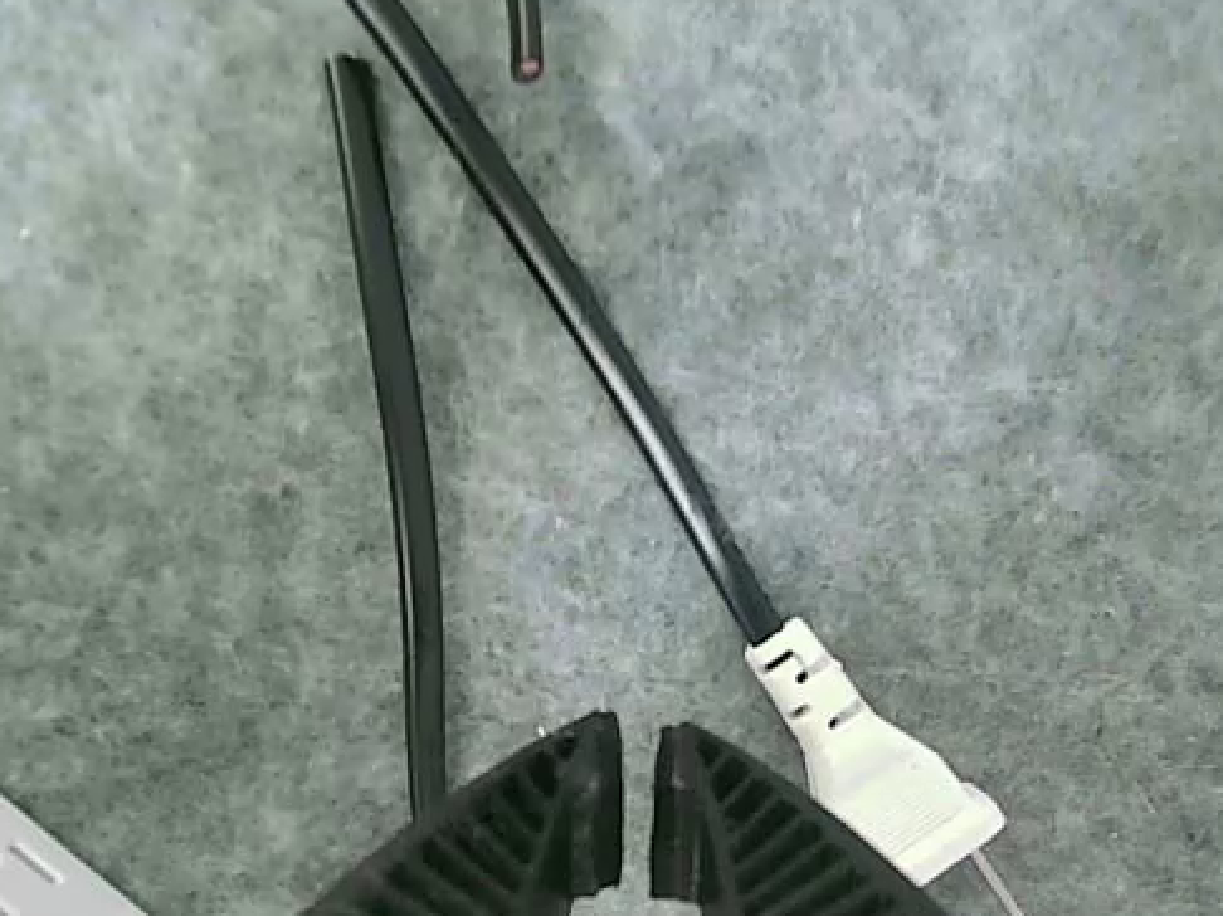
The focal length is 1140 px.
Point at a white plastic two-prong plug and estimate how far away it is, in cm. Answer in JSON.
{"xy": [876, 773], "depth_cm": 15.4}
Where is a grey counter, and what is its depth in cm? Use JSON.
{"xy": [1148, 346], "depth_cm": 16.3}
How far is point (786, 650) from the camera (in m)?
0.15
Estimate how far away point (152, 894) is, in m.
0.15
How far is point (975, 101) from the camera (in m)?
0.15
